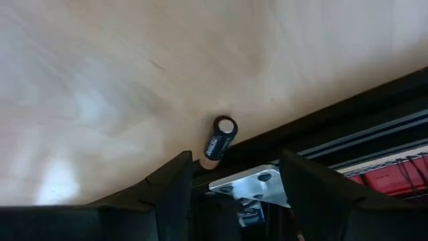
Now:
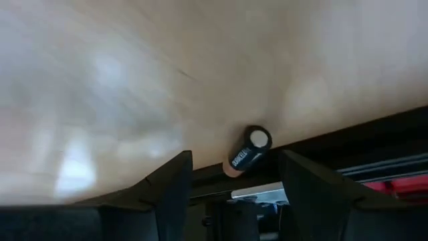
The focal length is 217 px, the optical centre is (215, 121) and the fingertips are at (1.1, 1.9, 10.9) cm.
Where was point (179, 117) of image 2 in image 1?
[156, 109]
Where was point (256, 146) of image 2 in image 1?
[224, 132]
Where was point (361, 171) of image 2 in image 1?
[322, 153]
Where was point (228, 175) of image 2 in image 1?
[205, 167]
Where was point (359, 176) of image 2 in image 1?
[326, 160]
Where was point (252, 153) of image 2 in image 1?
[222, 140]
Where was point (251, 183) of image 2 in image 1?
[226, 175]
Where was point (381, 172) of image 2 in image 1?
[345, 155]
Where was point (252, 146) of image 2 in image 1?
[221, 133]
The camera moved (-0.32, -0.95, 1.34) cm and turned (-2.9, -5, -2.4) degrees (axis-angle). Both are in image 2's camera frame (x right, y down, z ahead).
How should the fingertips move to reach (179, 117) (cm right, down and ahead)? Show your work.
Match in image 1: (156, 109)
Lens distortion: small
With the camera's turn undone = (156, 109) rotated by (2.9, 5, 2.4) degrees = (176, 96)
Parallax in y = 96 - 117 = -21 px
Pixels from centre = 96 - 121 = -25 px
Depth = (focal length · move down - pixels from centre · move ahead) / parallax = (217 · (-0.95) - (-25) · 1.34) / (-21) = (-206.15 - (-33.5)) / (-21) = -172.65 / (-21) = 8.2 cm
Right of the camera = (x - centre x) · depth / focal length = (179 - 215) · 8.2 / 217 = -1.4 cm
Down from the camera = (y - centre y) · depth / focal length = (117 - 121) · 8.2 / 217 = -0.2 cm
From the fingertips = (right, down, depth) - fingertips = (-1.4, -0.2, 8.2) - (1.1, 1.9, 10.9) = (-2.5, -2.1, -2.7) cm
Between the fingers? no
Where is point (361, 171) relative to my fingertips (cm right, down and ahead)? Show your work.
Match in image 1: (322, 153)
Lens distortion: small
With the camera's turn undone = (322, 153) rotated by (2.9, 5, 2.4) degrees = (345, 148)
Parallax in y = 148 - 171 = -23 px
Pixels from centre = 148 - 121 = 27 px
Depth = (focal length · move down - pixels from centre · move ahead) / parallax = (217 · (-0.95) - 27 · 1.34) / (-23) = (-206.15 - 36.18) / (-23) = -242.33 / (-23) = 10.5 cm
Right of the camera = (x - centre x) · depth / focal length = (361 - 215) · 10.5 / 217 = 7.1 cm
Down from the camera = (y - centre y) · depth / focal length = (171 - 121) · 10.5 / 217 = 2.4 cm
From the fingertips = (right, down, depth) - fingertips = (7.1, 2.4, 10.5) - (1.1, 1.9, 10.9) = (6.0, 0.5, -0.4) cm
Between the fingers? no
